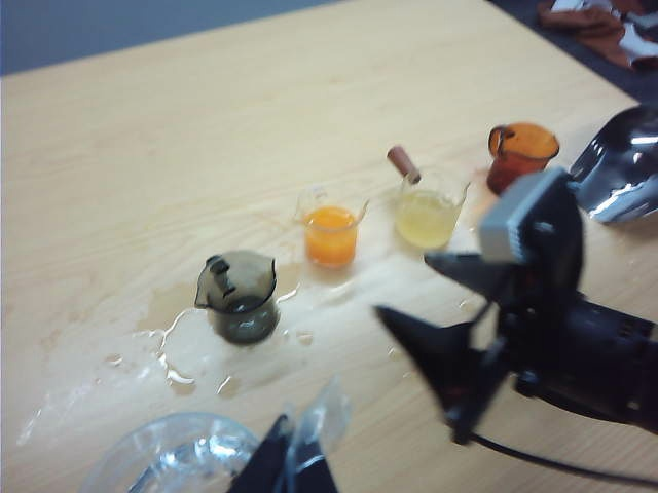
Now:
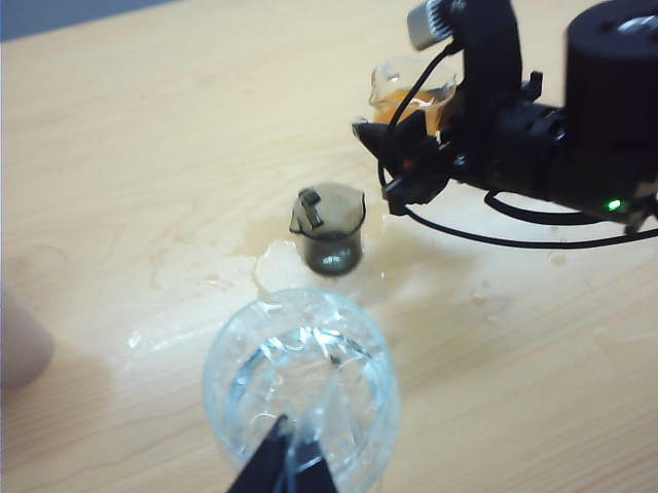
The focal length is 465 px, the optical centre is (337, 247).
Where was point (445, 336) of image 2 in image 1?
[365, 398]
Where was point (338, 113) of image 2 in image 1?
[248, 172]
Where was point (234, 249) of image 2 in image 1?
[138, 323]
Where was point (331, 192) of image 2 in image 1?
[240, 260]
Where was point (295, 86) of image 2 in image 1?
[202, 145]
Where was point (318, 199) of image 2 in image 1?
[227, 268]
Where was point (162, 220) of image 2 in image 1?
[56, 297]
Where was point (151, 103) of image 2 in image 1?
[44, 167]
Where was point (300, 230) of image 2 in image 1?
[208, 303]
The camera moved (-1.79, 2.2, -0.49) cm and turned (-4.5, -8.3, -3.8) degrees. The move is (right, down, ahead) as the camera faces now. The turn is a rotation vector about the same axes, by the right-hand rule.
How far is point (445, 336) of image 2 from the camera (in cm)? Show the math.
Same point in image 1: (365, 398)
Lens distortion: small
Corrected for the turn = (365, 398) rotated by (4.5, 8.3, 3.8) degrees = (423, 365)
Disparity in y = 365 − 336 = 29 px
Pixels from centre = 365 − 247 = 118 px
Depth = (focal length × move down − pixels from centre × move ahead) / disparity = (465 × 2.2 − 118 × (-0.49)) / 29 = (1023 − (-57.82)) / 29 = 1080.82 / 29 = 37.3 cm
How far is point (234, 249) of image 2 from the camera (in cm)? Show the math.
Same point in image 1: (138, 323)
Lens distortion: small
Corrected for the turn = (138, 323) rotated by (4.5, 8.3, 3.8) degrees = (212, 273)
Disparity in y = 273 − 249 = 24 px
Pixels from centre = 273 − 247 = 26 px
Depth = (focal length × move down − pixels from centre × move ahead) / disparity = (465 × 2.2 − 26 × (-0.49)) / 24 = (1023 − (-12.74)) / 24 = 1035.74 / 24 = 43.2 cm
